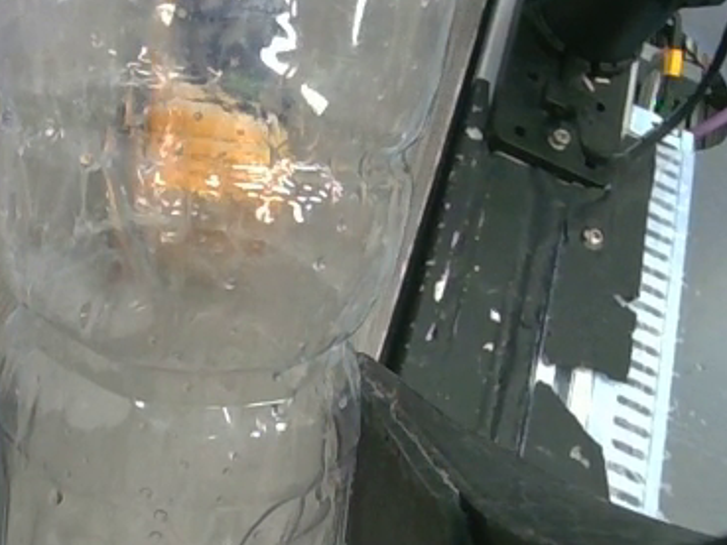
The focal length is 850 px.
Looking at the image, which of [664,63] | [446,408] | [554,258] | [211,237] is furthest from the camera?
[664,63]

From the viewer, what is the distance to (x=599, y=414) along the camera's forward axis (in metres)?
0.415

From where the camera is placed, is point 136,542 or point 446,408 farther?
point 446,408

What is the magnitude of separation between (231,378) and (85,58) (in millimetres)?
44

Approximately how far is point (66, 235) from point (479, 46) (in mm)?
425

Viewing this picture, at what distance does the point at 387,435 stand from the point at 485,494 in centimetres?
2.2

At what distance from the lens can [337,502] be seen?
0.125 m

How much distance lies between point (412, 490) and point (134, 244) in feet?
0.140

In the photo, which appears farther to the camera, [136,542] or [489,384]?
[489,384]

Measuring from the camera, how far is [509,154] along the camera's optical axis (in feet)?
1.511

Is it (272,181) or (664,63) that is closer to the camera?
(272,181)

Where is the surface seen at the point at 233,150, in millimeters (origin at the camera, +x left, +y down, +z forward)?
(16, -15, 102)

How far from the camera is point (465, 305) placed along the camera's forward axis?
41.2 cm

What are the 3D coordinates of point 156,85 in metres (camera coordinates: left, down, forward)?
(0.025, -0.022, 0.098)

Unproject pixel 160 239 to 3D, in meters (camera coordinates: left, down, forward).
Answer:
(0.025, -0.004, 0.101)

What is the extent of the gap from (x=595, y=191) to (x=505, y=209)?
2.23 inches

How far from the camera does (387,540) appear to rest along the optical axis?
0.346ft

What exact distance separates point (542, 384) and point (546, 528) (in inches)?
13.44

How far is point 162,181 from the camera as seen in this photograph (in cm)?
10.0

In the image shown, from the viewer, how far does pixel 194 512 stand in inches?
4.39

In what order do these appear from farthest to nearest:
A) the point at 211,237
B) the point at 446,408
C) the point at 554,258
1. the point at 554,258
2. the point at 446,408
3. the point at 211,237

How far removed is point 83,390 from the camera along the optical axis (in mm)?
106

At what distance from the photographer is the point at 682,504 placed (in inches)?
16.18
